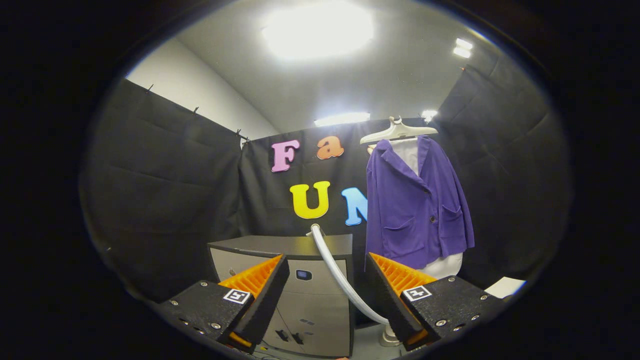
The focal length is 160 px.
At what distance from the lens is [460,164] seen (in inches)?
35.90

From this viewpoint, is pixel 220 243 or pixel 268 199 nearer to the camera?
pixel 220 243

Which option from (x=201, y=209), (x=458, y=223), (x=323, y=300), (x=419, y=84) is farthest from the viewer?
(x=419, y=84)

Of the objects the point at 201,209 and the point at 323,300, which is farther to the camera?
the point at 201,209

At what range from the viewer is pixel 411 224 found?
0.53m

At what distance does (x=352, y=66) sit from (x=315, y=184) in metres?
1.83

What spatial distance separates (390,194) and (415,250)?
0.26 meters

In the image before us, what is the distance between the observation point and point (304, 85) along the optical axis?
6.137ft

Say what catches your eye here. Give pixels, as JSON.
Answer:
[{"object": "pale hanger", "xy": [398, 132]}]

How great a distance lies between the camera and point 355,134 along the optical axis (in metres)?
1.33

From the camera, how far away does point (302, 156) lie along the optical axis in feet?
4.46

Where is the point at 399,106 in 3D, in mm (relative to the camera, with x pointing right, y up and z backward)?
(1440, 1785, -2561)

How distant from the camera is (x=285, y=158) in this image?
135.7 cm

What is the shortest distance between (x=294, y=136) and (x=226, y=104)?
102.3 cm

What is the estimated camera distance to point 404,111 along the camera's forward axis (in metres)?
2.74

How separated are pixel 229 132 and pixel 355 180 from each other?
1.26m

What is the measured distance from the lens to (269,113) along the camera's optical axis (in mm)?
2409

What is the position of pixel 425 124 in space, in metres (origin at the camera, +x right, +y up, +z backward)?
(0.996, 0.702, -1.278)
